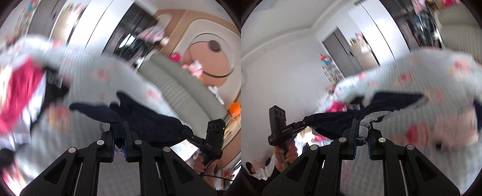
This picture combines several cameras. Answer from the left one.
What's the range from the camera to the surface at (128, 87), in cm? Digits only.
84.4

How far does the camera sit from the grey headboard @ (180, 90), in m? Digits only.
0.852

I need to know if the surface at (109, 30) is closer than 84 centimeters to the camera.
no

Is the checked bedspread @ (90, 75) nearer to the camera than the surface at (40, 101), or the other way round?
surface at (40, 101)

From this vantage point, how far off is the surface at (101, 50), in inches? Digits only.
69.1

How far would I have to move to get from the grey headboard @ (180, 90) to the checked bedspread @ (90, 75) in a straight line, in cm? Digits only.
92.5

